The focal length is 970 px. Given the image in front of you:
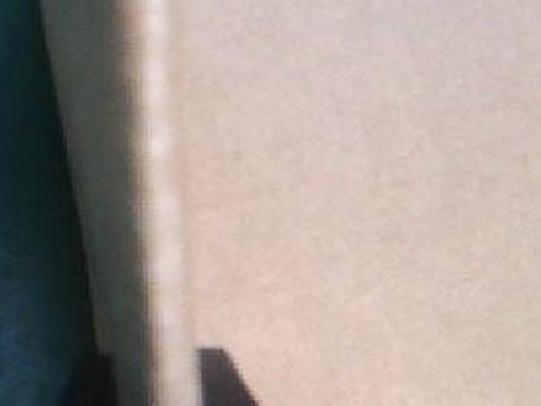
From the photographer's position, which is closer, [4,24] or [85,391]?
[85,391]

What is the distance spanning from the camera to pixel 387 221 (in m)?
0.193

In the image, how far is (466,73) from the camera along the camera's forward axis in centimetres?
18.9

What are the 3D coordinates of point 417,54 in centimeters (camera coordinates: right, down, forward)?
(2.7, -2.8, 18.4)

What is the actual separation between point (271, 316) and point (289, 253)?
13 mm

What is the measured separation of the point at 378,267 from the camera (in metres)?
0.195

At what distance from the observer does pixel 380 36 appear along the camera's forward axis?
18.1cm

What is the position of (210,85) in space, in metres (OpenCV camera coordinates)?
(-0.011, -0.021, 0.172)

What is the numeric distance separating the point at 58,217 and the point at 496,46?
89 mm

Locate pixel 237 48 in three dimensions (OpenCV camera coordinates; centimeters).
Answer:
(-0.6, -2.7, 17.2)

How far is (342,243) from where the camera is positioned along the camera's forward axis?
19.1cm

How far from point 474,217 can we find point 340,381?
0.138 ft

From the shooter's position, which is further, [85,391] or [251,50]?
[251,50]

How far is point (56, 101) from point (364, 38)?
5.7cm

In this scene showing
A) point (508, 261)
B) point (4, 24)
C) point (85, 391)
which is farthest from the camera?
point (508, 261)

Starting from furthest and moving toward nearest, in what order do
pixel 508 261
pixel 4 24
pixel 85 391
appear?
pixel 508 261
pixel 4 24
pixel 85 391

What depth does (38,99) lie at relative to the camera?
0.177 meters

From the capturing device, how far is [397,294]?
199mm

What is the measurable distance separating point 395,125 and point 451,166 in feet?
0.050

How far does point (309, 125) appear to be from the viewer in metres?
0.180

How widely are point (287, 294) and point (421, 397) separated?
0.039 meters

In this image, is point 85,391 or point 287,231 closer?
point 85,391

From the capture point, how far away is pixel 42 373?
19.1cm
